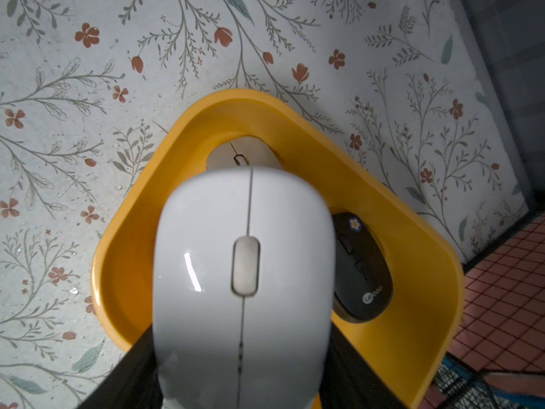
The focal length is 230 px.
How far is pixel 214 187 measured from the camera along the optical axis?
0.228 ft

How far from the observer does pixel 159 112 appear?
7.02 inches

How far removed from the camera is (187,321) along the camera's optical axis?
6.4 cm

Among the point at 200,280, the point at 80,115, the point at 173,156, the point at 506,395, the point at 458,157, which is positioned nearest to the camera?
the point at 200,280

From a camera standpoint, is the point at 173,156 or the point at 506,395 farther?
the point at 506,395

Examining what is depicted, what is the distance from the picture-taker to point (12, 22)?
142mm

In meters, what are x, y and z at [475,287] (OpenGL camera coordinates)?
(0.209, -0.080, -0.270)

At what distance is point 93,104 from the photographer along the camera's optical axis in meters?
0.16

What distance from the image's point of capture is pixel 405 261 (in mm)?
223

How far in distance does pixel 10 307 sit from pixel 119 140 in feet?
0.47

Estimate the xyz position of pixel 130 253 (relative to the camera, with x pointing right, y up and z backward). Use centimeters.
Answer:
(-9.3, -3.0, -13.9)

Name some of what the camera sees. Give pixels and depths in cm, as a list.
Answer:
- white mouse [241,276]: 6.5 cm
- black mouse [361,272]: 20.5 cm
- open storage box [118,269]: 13.0 cm
- pale mouse [239,155]: 17.2 cm

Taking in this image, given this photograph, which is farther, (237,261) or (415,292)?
(415,292)

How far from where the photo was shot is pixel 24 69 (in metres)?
0.15

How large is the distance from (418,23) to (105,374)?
0.42m

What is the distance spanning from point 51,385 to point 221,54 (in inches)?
11.32

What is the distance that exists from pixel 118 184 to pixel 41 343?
0.427 feet

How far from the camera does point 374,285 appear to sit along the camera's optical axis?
209 mm
